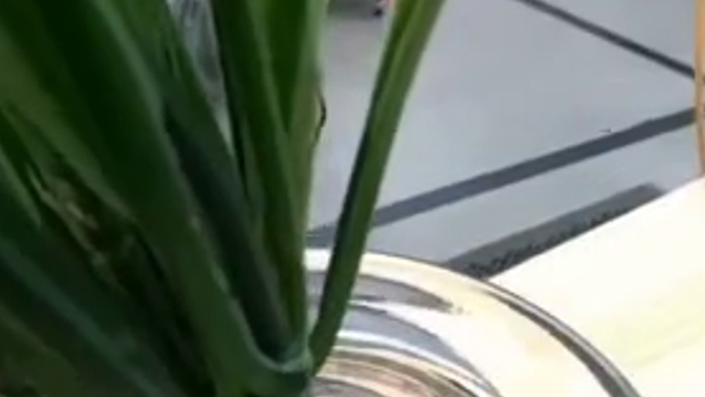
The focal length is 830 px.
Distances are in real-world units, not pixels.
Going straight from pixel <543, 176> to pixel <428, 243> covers 42 cm.
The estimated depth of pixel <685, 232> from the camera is 32 cm.
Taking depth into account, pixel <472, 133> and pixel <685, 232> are 204 cm apart.
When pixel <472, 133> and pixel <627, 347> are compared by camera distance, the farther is pixel <472, 133>.
